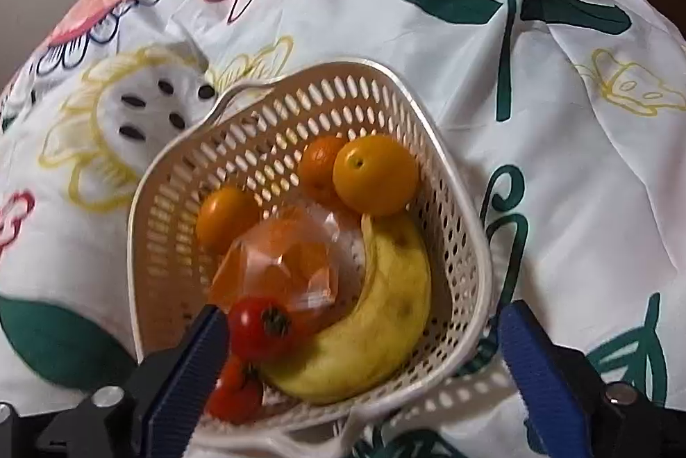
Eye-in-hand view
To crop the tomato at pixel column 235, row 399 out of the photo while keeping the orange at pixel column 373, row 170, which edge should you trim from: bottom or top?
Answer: bottom
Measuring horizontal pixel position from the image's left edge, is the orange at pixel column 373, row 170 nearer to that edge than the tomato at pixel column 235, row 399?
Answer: no
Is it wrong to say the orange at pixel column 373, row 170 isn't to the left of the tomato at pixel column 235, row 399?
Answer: no
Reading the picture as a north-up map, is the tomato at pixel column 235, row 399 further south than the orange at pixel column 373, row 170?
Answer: yes
